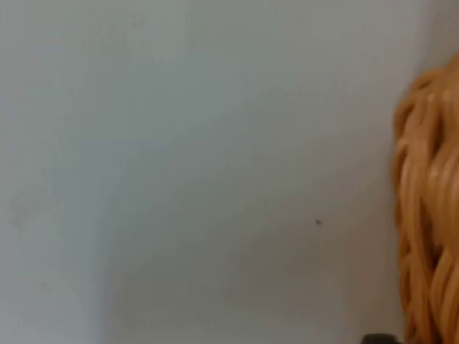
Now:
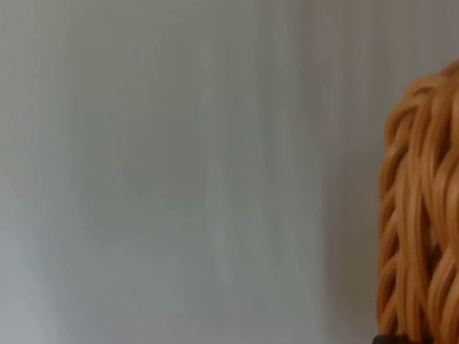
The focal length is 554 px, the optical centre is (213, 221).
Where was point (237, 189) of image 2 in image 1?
out of view
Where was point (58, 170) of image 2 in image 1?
out of view
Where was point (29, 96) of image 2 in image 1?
out of view
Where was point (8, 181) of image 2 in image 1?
out of view
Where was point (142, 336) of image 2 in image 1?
out of view
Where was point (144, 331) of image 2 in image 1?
out of view
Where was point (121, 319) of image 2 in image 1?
out of view
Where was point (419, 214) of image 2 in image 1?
moved
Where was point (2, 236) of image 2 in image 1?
out of view
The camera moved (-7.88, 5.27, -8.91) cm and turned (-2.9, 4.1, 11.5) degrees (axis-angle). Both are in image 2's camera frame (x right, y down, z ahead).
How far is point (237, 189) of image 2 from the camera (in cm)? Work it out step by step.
In image 1: out of view, so can't triangulate
Depth ~ 19.7 cm
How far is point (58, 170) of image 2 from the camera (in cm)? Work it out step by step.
In image 1: out of view, so can't triangulate
Depth ~ 17.1 cm
